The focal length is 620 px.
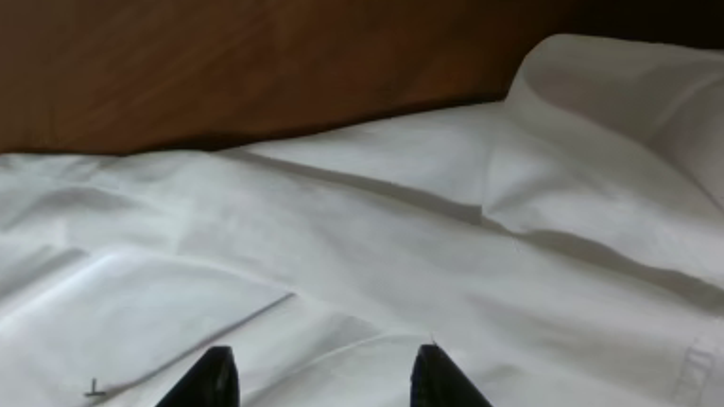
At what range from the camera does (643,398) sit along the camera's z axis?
188 mm

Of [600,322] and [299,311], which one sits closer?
[600,322]

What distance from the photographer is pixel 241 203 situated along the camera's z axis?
253 millimetres

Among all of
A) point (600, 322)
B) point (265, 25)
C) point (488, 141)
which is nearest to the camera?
point (600, 322)

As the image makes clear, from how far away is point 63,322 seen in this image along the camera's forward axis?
296 mm

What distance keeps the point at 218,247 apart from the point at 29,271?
0.395ft

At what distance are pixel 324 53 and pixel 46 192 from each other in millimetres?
159

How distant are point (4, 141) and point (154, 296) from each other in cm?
14.2

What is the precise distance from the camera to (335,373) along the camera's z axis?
0.23 metres

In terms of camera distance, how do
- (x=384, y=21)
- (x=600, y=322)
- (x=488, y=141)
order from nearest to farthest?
(x=600, y=322) < (x=488, y=141) < (x=384, y=21)

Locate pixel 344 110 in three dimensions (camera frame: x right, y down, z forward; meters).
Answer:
(-0.007, -0.036, 0.238)

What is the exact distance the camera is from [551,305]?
191 millimetres

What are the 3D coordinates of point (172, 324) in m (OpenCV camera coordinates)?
(-0.083, 0.053, 0.266)

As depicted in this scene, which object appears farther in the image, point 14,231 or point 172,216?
point 14,231

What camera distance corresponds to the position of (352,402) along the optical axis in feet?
0.74

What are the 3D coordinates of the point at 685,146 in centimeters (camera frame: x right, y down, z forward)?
(9.3, -1.7, 18.1)

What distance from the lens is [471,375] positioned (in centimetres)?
20.9

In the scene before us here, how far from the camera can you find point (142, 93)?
0.935 ft

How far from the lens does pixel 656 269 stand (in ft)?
0.61

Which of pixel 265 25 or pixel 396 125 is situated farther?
pixel 265 25

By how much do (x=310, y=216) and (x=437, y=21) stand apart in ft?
0.29

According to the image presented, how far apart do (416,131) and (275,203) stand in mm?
65

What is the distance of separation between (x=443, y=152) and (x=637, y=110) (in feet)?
0.21
